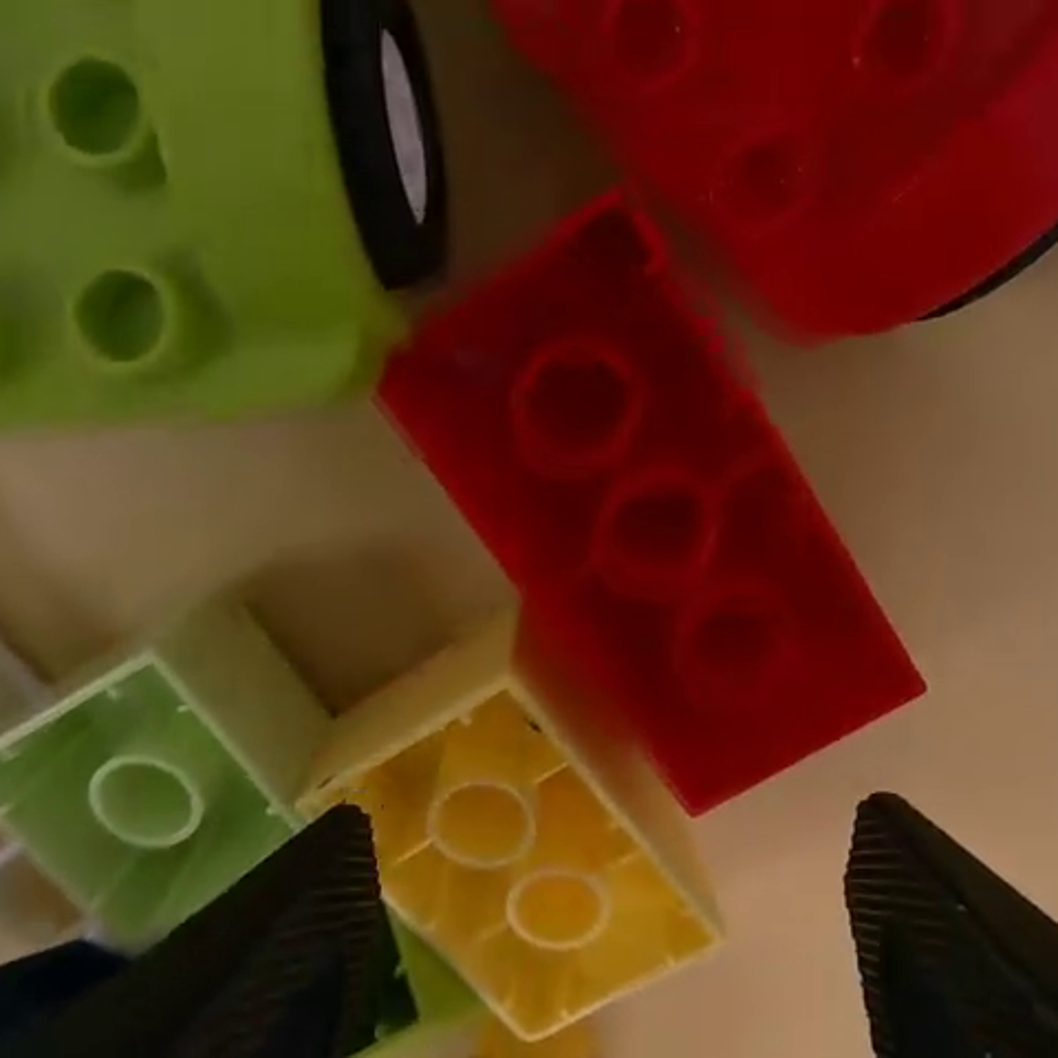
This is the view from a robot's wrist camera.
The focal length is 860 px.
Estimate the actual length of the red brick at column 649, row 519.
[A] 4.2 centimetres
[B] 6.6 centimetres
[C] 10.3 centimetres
B
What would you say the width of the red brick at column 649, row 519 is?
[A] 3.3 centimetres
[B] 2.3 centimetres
A
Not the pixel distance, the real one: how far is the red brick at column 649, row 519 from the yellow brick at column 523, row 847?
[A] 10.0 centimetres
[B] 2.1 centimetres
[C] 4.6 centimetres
C
